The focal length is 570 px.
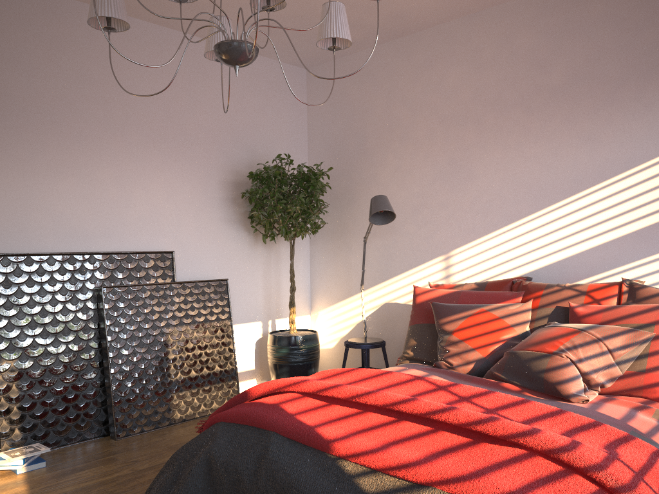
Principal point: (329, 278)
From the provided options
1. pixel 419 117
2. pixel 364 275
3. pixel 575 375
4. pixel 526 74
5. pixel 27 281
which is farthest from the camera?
pixel 364 275

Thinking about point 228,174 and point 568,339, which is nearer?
point 568,339

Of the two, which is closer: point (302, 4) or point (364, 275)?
point (302, 4)

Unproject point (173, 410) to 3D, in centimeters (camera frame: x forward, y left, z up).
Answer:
(406, 111, -94)

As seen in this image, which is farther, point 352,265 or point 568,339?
point 352,265

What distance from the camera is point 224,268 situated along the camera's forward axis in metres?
4.69

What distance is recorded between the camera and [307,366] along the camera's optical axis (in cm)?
461

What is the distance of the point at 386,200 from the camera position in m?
3.99

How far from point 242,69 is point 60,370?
2.79 m

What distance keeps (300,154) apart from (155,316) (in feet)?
6.92

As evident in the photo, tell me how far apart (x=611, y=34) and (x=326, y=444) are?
302 cm

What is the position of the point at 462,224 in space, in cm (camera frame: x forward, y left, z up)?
(425, -99, 40)

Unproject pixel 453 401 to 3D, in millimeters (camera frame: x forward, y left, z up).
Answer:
(2371, -516, -511)

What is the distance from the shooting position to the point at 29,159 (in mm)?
3597

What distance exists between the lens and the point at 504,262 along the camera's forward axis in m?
4.03

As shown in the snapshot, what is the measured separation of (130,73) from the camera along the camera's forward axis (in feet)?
13.3

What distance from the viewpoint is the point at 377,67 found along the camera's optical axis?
473 centimetres

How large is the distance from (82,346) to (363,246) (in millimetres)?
2185

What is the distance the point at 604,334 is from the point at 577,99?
5.47 feet

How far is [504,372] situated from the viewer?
9.67 ft

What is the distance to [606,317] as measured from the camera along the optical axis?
3026mm

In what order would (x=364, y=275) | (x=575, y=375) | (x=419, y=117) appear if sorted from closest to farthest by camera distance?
(x=575, y=375)
(x=419, y=117)
(x=364, y=275)

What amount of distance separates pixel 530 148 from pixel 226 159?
7.73 feet
